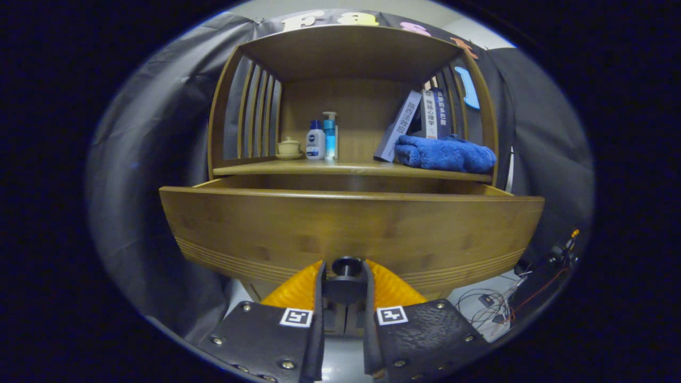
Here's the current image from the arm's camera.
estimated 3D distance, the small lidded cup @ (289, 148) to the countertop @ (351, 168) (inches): 12.6
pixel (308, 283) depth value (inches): 4.0
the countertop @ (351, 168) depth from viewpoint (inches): 9.6
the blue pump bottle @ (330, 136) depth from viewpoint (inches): 19.5
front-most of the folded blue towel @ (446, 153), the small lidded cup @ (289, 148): folded blue towel
